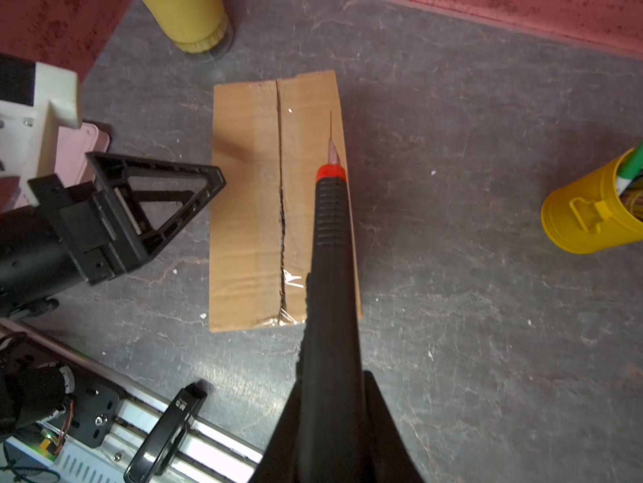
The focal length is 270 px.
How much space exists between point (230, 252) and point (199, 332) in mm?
214

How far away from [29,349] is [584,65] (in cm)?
94.6

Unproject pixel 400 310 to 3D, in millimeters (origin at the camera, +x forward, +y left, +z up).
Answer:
(377, -110, -89)

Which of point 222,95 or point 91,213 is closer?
point 91,213

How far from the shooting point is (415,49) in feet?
1.498

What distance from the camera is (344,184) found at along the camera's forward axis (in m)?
0.102

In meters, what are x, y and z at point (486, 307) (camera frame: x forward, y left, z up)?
(0.365, -0.226, -0.084)

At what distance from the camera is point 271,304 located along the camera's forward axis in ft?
0.767

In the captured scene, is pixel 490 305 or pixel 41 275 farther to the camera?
pixel 490 305

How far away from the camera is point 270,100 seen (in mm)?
275

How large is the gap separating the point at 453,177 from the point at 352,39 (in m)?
0.295

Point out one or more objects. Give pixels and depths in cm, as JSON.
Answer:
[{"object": "craft knife", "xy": [331, 250], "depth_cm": 8.4}, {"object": "express box", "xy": [246, 209], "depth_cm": 25.4}]

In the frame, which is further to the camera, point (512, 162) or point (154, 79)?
point (154, 79)

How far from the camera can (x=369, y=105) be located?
445 mm

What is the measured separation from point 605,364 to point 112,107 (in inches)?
33.25

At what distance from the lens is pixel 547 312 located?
0.356 meters

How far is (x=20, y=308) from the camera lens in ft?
0.585

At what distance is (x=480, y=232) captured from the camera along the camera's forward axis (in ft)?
1.265
